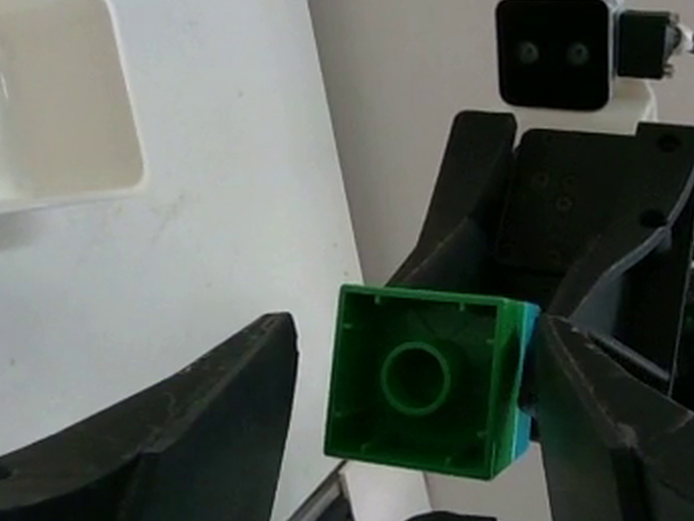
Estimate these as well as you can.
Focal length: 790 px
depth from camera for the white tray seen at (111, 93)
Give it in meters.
0.375 metres.
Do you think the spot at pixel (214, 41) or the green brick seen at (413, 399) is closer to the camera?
The green brick seen at (413, 399).
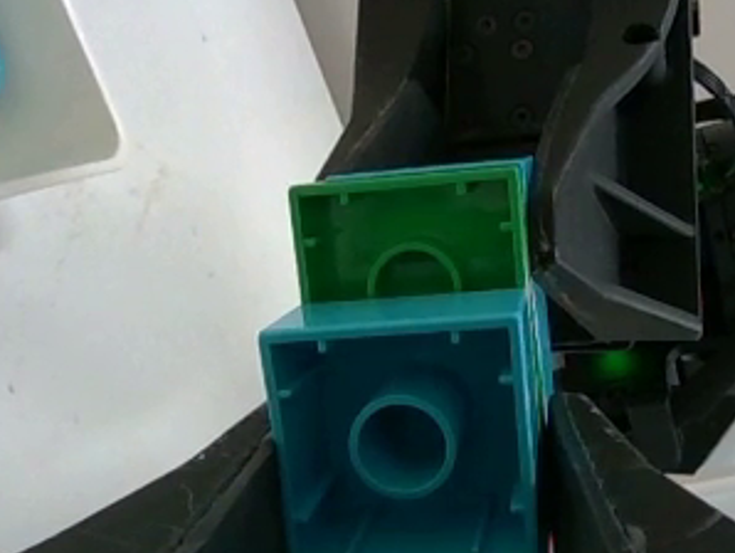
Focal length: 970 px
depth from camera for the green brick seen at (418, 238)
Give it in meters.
0.131 metres.
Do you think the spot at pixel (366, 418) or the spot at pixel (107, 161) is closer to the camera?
The spot at pixel (366, 418).
